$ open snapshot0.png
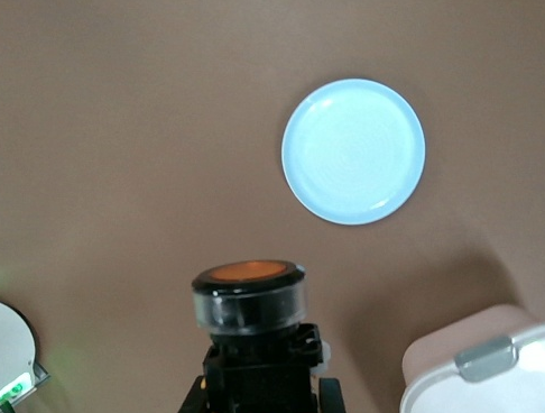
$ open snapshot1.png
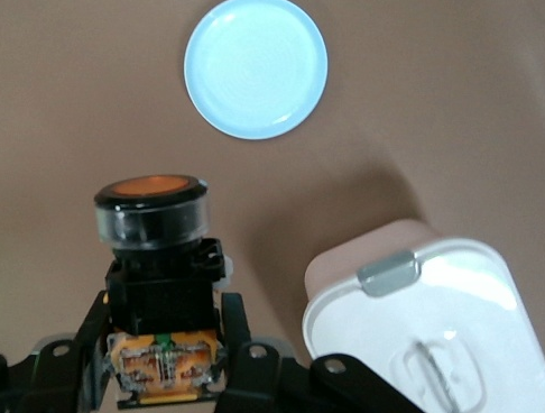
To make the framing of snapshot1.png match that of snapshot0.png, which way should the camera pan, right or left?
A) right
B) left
B
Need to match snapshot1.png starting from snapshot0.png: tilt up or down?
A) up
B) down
B
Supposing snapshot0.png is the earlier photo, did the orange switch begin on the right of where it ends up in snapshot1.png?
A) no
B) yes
B
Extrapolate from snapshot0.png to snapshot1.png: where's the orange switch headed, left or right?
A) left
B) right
A
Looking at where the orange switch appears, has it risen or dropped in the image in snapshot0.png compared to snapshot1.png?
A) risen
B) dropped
B
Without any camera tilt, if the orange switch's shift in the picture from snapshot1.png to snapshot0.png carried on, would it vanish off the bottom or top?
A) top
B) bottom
B
